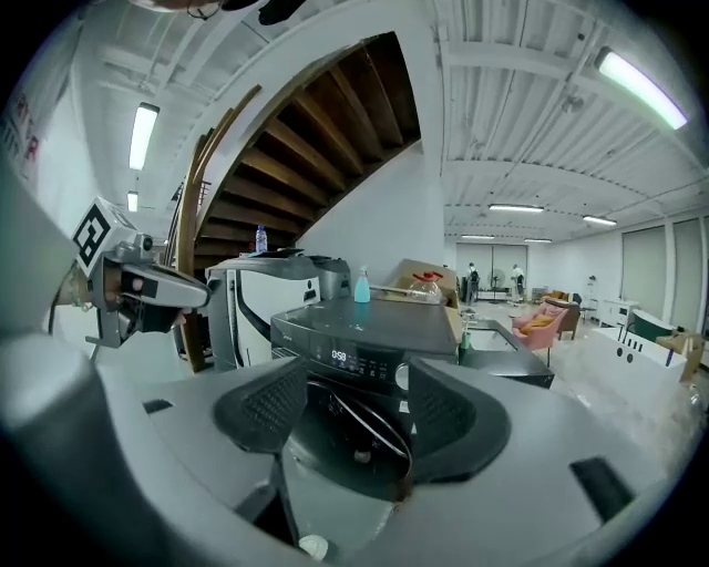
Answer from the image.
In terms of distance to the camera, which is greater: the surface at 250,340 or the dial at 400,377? surface at 250,340
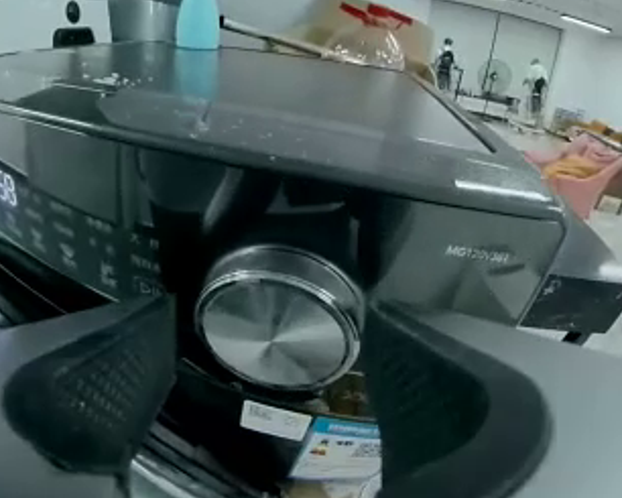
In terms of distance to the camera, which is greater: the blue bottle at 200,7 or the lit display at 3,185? blue bottle
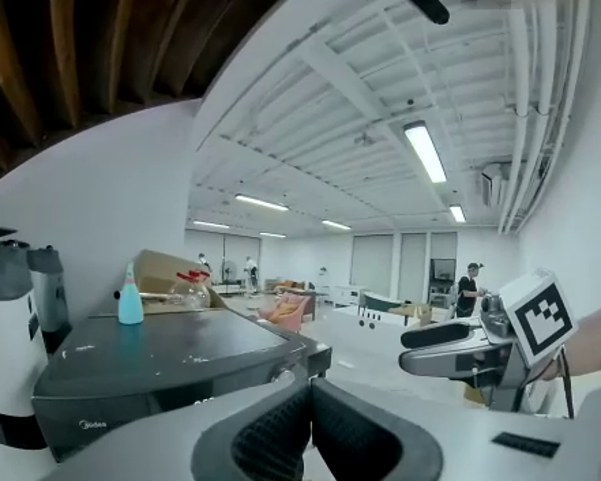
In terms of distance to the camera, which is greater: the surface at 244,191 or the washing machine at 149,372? surface at 244,191
